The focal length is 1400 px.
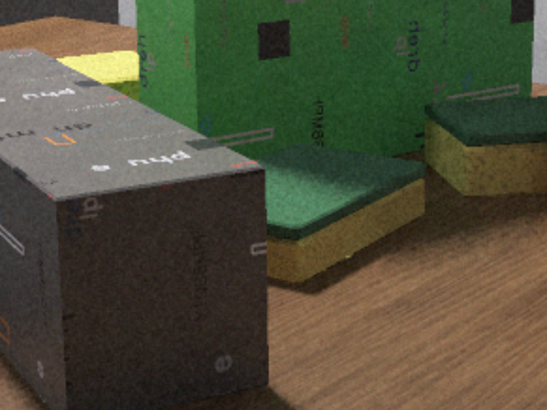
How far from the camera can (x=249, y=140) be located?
648 mm

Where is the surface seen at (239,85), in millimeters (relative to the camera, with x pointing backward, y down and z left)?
(-638, -55, 15)

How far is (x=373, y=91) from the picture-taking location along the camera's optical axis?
682 millimetres

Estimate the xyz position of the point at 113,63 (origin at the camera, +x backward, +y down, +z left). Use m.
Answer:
(-0.754, -0.077, 0.086)

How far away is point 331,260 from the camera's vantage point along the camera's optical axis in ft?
1.78

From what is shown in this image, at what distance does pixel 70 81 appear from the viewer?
54.0cm

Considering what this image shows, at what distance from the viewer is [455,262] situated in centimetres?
55.1

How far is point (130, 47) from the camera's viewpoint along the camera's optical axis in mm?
981

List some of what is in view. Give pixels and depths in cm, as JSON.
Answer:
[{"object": "box", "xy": [98, 239], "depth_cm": 40.3}]

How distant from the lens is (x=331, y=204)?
21.47 inches

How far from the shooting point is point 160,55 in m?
0.65
